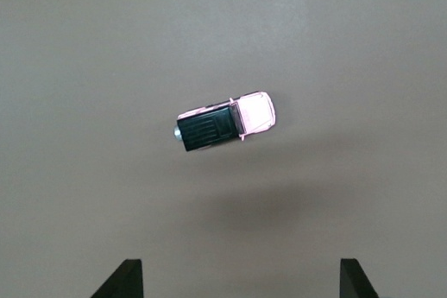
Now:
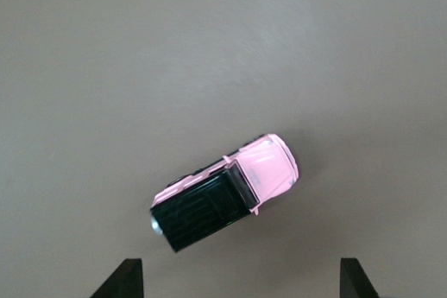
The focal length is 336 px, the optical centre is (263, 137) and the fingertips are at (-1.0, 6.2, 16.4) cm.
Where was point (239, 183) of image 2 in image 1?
[236, 117]
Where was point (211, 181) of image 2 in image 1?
[219, 111]
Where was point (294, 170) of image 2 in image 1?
[273, 118]
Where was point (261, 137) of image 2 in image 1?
[256, 92]
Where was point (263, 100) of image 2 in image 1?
[262, 68]
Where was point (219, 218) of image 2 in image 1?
[219, 136]
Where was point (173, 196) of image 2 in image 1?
[192, 116]
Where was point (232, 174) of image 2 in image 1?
[233, 110]
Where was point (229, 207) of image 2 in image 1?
[227, 130]
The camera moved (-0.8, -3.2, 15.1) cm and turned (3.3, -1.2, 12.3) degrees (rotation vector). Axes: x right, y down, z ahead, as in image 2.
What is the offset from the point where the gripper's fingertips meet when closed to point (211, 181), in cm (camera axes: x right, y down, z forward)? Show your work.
Match in image 1: (219, 111)
Lens distortion: small
Corrected for the turn = (219, 111) rotated by (-3.3, 1.2, -12.3) degrees = (224, 139)
Shift in y = 139 - 181 = -42 px
Pixels from centre = 139 - 137 = 2 px
Depth = (focal length * move down - pixels from centre * move ahead) / shift = (336 * (-3.2) - 2 * 15.1) / (-42) = (-1075.2 - 30.2) / (-42) = -1105.4 / (-42) = 26.3 cm
Right of the camera = (x - centre x) * depth / focal length = (211 - 263) * 26.3 / 336 = -4.1 cm
Down from the camera = (y - centre y) * depth / focal length = (181 - 137) * 26.3 / 336 = 3.4 cm
From the fingertips = (right, down, depth) - fingertips = (-4.1, 3.4, 26.3) - (-1.0, 6.2, 16.4) = (-3.1, -2.8, 9.9) cm
Would the fingertips close on that exact spot? no
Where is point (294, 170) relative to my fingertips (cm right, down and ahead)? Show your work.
Match in image 1: (273, 118)
Lens distortion: small
Corrected for the turn = (273, 118) rotated by (-3.3, 1.2, -12.3) degrees = (278, 135)
Shift in y = 135 - 170 = -35 px
Pixels from centre = 135 - 137 = -2 px
Depth = (focal length * move down - pixels from centre * move ahead) / shift = (336 * (-3.2) - (-2) * 15.1) / (-35) = (-1075.2 - (-30.2)) / (-35) = -1045 / (-35) = 29.9 cm
Right of the camera = (x - centre x) * depth / focal length = (294 - 263) * 29.9 / 336 = 2.8 cm
Down from the camera = (y - centre y) * depth / focal length = (170 - 137) * 29.9 / 336 = 2.9 cm
From the fingertips = (right, down, depth) - fingertips = (2.8, 2.9, 29.9) - (-1.0, 6.2, 16.4) = (3.8, -3.3, 13.5) cm
Would the fingertips close on that exact spot? no
